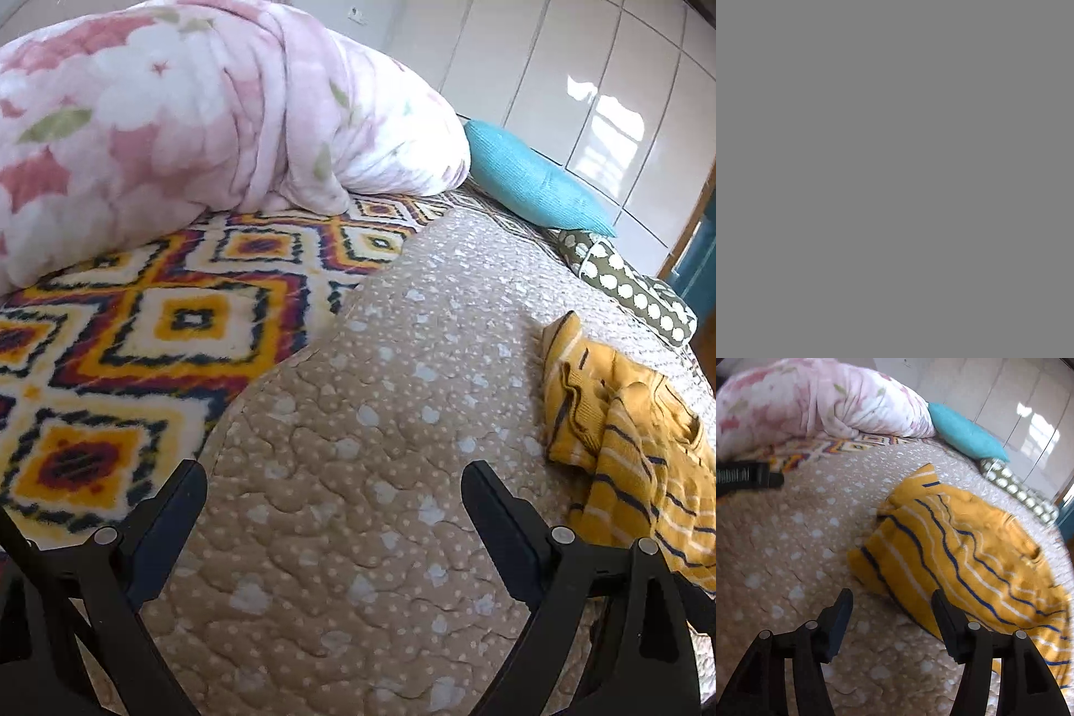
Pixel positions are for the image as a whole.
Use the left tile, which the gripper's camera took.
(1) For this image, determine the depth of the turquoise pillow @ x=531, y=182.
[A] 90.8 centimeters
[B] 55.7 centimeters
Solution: [B] 55.7 centimeters
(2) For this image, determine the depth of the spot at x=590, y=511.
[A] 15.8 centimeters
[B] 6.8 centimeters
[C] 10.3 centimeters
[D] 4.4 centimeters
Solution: [A] 15.8 centimeters
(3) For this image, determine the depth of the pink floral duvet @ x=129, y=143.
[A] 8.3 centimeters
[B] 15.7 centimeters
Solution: [B] 15.7 centimeters
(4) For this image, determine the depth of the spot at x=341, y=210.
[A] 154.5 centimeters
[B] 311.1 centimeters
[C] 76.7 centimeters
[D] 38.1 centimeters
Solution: [D] 38.1 centimeters
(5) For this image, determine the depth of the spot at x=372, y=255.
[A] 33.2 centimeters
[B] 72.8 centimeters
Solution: [A] 33.2 centimeters
